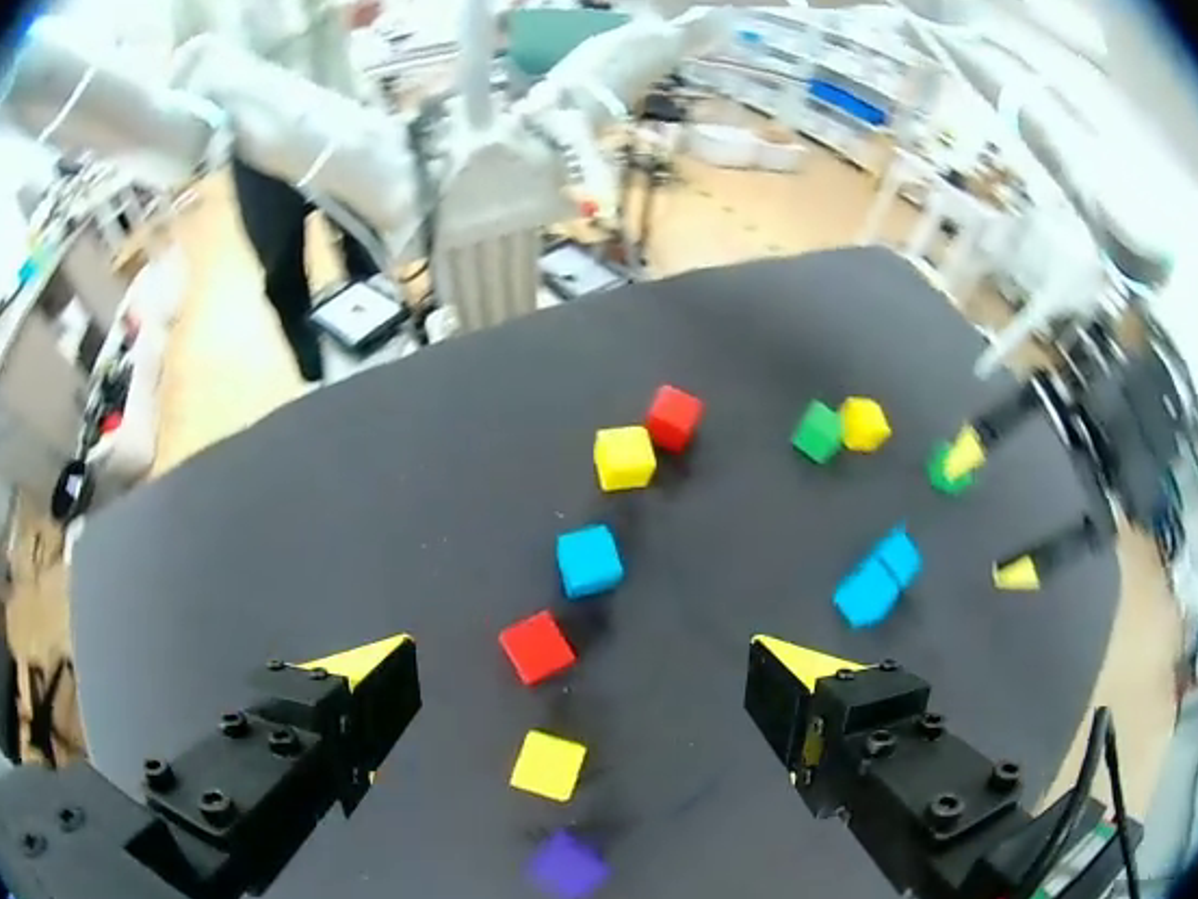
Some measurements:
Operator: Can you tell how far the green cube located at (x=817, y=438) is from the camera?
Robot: About 0.323 metres.
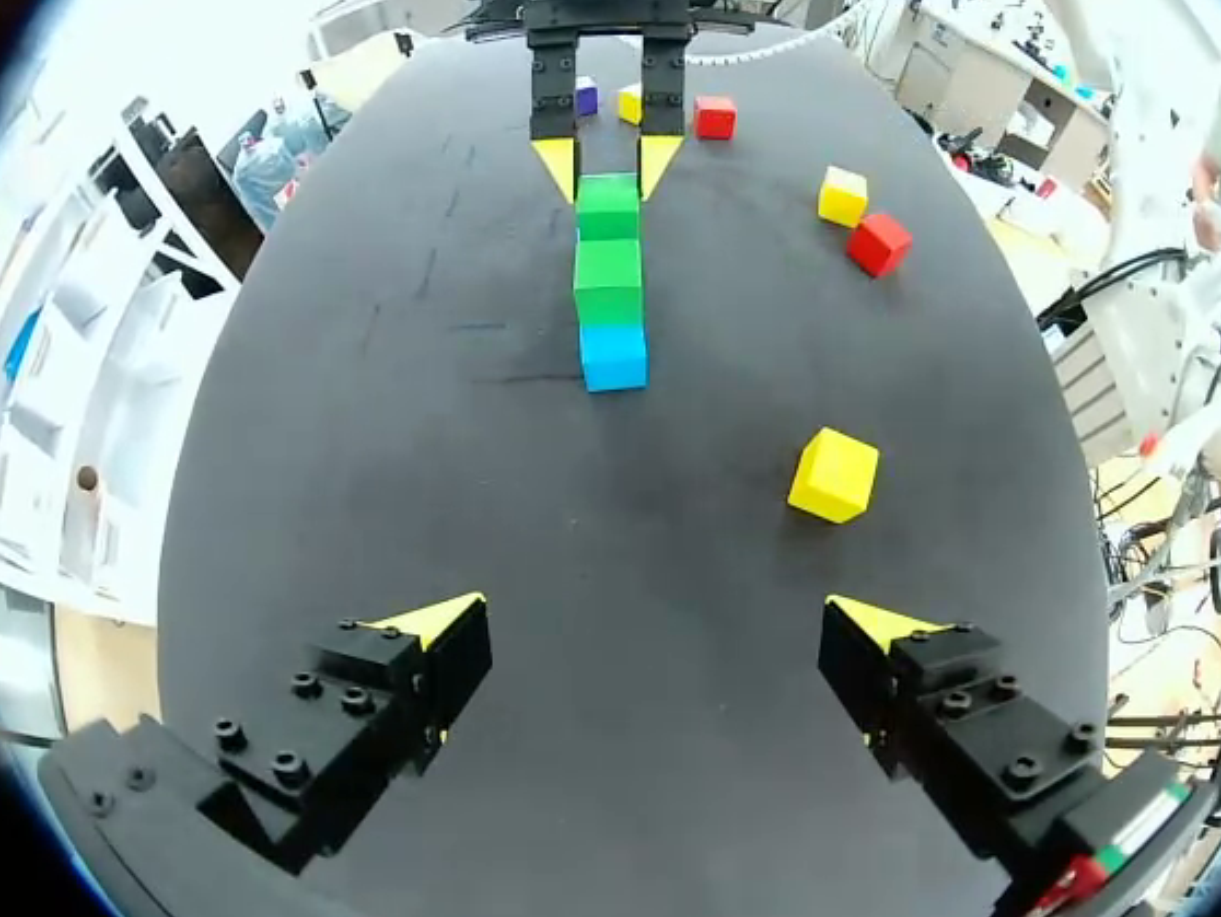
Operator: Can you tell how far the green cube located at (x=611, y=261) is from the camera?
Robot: About 0.197 metres.
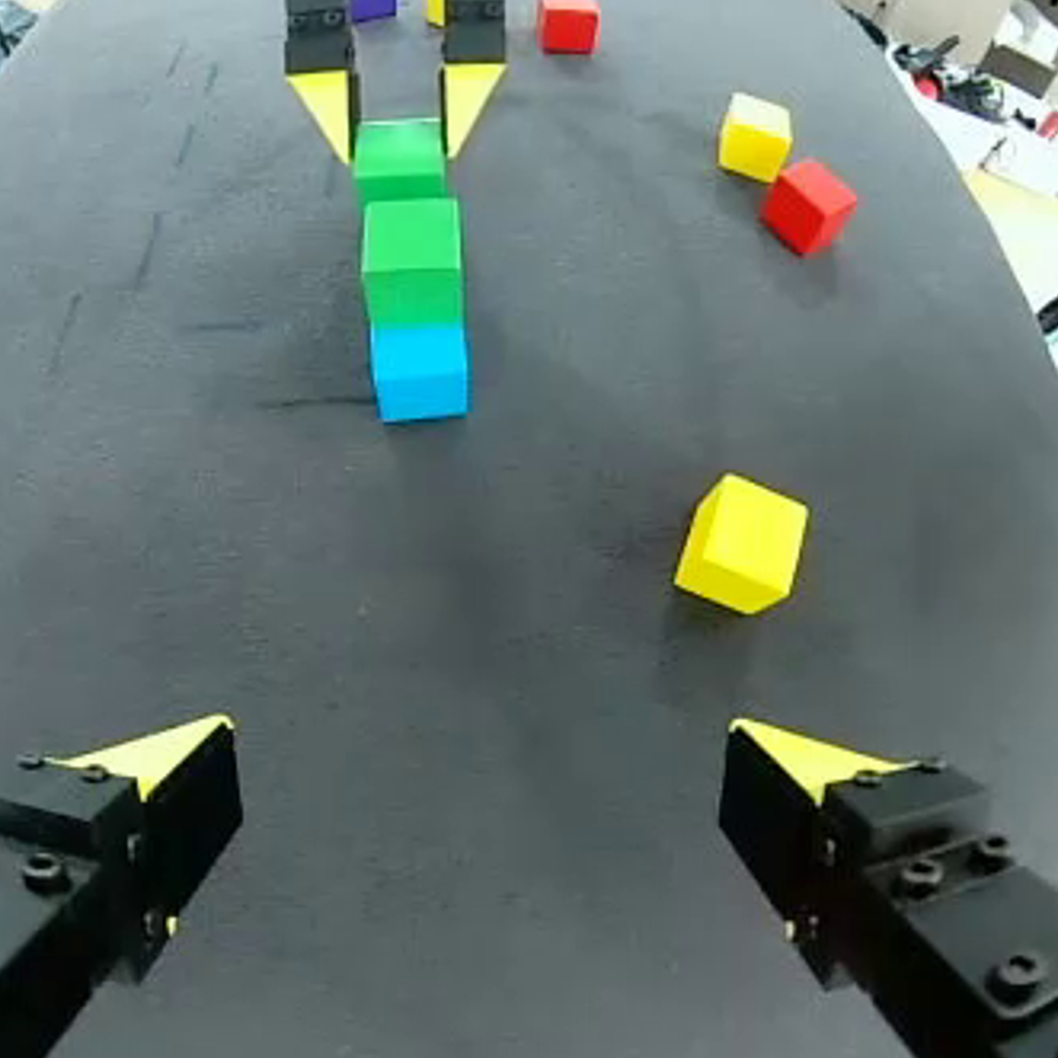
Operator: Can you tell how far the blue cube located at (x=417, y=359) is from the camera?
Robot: About 0.212 metres.
